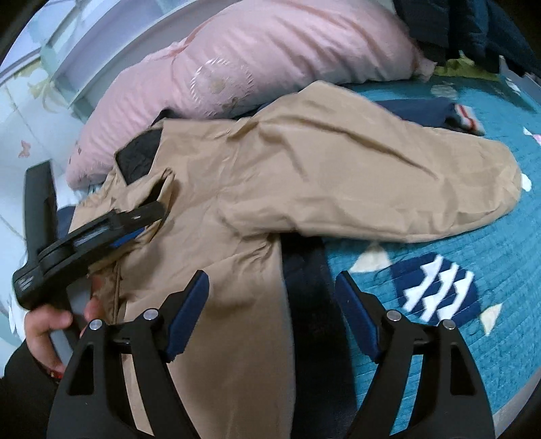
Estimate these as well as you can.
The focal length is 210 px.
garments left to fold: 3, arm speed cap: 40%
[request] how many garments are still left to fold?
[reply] 3 garments
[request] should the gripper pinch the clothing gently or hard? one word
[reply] gently
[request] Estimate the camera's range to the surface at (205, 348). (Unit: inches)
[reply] 5.6
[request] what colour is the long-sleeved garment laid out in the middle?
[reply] beige with black panels
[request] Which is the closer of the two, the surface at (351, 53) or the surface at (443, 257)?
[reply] surface at (443, 257)
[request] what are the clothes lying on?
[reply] a blue patterned fabric cover
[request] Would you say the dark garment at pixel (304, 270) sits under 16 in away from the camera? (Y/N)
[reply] Y.
